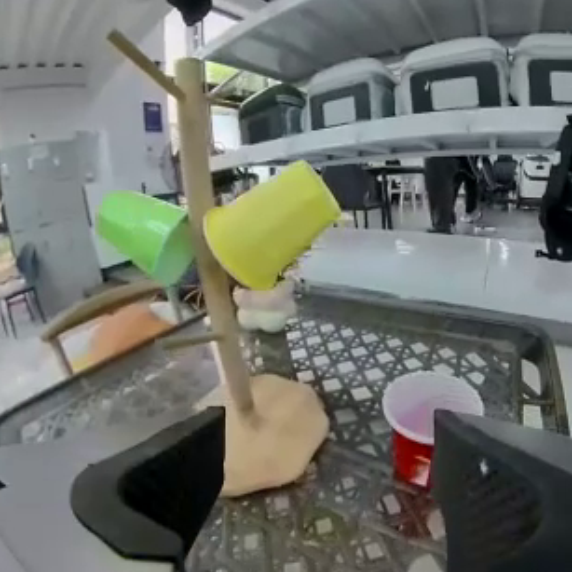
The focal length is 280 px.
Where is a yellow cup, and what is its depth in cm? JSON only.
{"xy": [259, 235], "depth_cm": 17.1}
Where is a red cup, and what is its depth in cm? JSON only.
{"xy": [412, 399], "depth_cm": 20.5}
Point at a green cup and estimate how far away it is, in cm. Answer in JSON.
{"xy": [151, 231], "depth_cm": 19.0}
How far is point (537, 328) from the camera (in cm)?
38.7
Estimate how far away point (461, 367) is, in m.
0.349
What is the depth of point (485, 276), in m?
0.661
